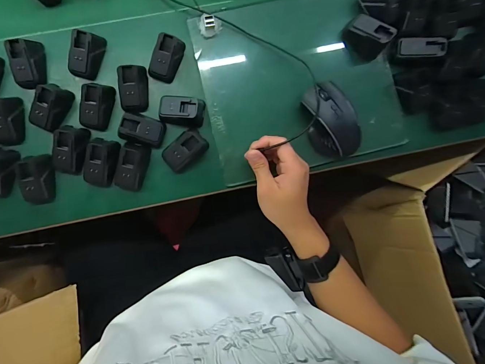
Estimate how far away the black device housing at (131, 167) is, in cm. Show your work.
Edges: (137, 145), (126, 191)
Actual span ≈ 7.0 cm
Span in the image = sqrt((137 - 126)^2 + (191 - 145)^2) = 47 px
Focal length ≈ 280 px
Depth = focal length * actual span / span in the image = 280 * 7.0 / 47 = 41.7 cm
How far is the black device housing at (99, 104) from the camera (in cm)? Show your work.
Edges: (97, 83), (97, 130)
Actual span ≈ 7.0 cm
Span in the image = 130 - 83 = 47 px
Depth = focal length * actual span / span in the image = 280 * 7.0 / 47 = 41.7 cm
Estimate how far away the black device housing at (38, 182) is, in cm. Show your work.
Edges: (38, 155), (37, 205)
Actual span ≈ 7.4 cm
Span in the image = sqrt((38 - 37)^2 + (205 - 155)^2) = 50 px
Depth = focal length * actual span / span in the image = 280 * 7.4 / 50 = 41.4 cm
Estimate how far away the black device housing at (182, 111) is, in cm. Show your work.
Edges: (159, 107), (204, 114)
Actual span ≈ 6.9 cm
Span in the image = sqrt((204 - 159)^2 + (114 - 107)^2) = 46 px
Depth = focal length * actual span / span in the image = 280 * 6.9 / 46 = 42.0 cm
